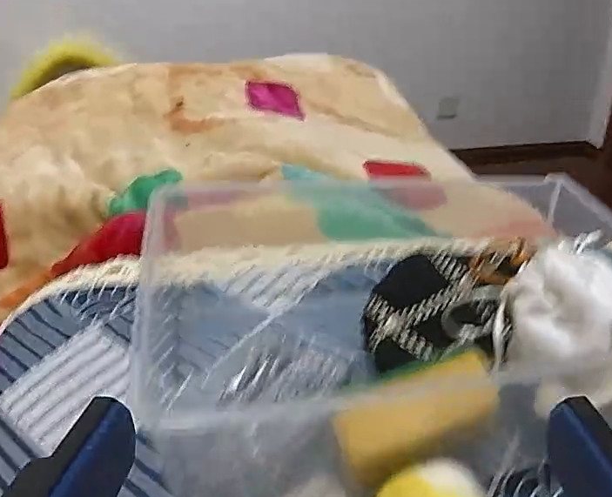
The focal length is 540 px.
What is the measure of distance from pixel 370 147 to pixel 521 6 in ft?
4.793

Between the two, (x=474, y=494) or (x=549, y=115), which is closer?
(x=474, y=494)

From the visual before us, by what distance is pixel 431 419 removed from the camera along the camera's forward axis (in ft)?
0.558

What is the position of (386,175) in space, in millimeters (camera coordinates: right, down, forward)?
(96, -87, 629)

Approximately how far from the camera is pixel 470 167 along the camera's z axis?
201.7 cm

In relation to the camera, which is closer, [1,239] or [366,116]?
[1,239]

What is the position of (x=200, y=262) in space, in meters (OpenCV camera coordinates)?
(-0.068, 0.009, 0.340)

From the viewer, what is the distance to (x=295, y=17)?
149.7 cm

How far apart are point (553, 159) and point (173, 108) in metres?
1.930

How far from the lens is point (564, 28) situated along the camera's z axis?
184.1 centimetres

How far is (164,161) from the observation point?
2.053 ft

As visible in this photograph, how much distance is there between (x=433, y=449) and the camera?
0.183m

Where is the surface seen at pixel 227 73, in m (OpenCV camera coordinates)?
(-0.122, -0.266, 0.783)

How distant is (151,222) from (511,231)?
228 millimetres

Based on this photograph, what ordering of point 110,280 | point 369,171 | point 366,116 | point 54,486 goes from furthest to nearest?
1. point 366,116
2. point 369,171
3. point 110,280
4. point 54,486

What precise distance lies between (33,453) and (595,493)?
8.75 inches

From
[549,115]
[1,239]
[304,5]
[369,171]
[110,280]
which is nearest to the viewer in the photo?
[110,280]

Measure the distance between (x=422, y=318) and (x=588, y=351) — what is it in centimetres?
8.6

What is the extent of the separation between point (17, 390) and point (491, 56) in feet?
6.347

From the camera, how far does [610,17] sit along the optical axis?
1891mm

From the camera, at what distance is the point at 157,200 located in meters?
0.262

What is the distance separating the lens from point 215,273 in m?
0.333

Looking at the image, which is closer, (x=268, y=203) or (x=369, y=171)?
(x=268, y=203)
